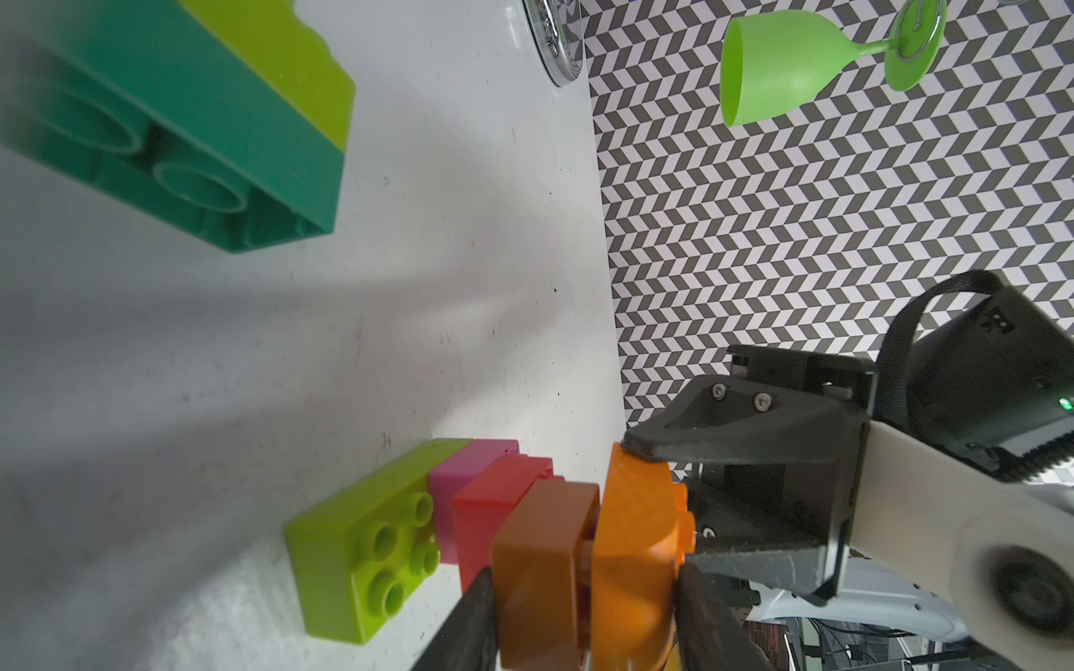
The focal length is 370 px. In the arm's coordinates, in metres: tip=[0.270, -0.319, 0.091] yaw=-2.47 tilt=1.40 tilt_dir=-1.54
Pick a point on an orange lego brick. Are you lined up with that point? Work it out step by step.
Orange lego brick: at (542, 543)
Spot straight below the gripper: (401, 570)
Error right in the image ≈ -0.024 m, after correcting for the viewing angle (in raw pixels, the point is right of the landing spot)
Error up in the image ≈ 0.006 m
Image right, in the arm's axes = (cos(yaw), sin(yaw)) = (cos(-2.47), sin(-2.47)) = (-0.783, -0.622)
Image up, in the arm's axes = (-sin(yaw), cos(yaw)) = (0.622, -0.783)
Move = error right × image right + error up × image up = -0.024 × (-0.783, -0.622) + 0.006 × (0.622, -0.783) = (0.023, 0.010) m
Goal = tip + move = (0.270, -0.319) + (0.023, 0.010) = (0.293, -0.309) m
Distance to move = √(0.023² + 0.010²) = 0.025 m
Lined up (within 0.02 m)? 0.025 ≥ 0.02, so no
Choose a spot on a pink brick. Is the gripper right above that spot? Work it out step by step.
Pink brick: at (471, 459)
Spot straight below the gripper: (401, 570)
Error right in the image ≈ 0.015 m
Error up in the image ≈ 0.032 m
Image right, in the arm's axes = (cos(yaw), sin(yaw)) = (cos(-2.47), sin(-2.47)) = (-0.783, -0.622)
Image up, in the arm's axes = (-sin(yaw), cos(yaw)) = (0.622, -0.783)
Move = error right × image right + error up × image up = 0.015 × (-0.783, -0.622) + 0.032 × (0.622, -0.783) = (0.008, -0.034) m
Goal = tip + move = (0.270, -0.319) + (0.008, -0.034) = (0.278, -0.353) m
Distance to move = √(0.008² + (-0.034)²) = 0.035 m
Lined up (within 0.02 m)? 0.035 ≥ 0.02, so no
